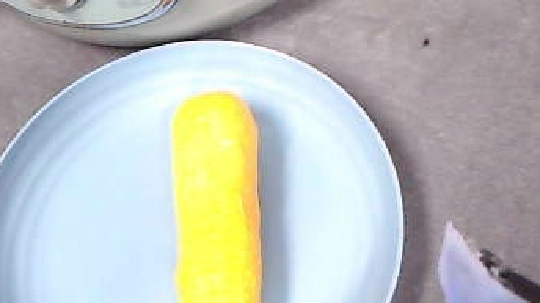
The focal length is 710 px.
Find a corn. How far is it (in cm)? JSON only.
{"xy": [214, 129], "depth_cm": 31.9}
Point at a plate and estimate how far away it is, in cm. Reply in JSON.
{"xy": [71, 239], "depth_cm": 34.7}
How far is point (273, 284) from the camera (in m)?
0.312
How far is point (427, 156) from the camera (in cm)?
33.5
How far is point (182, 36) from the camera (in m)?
0.385
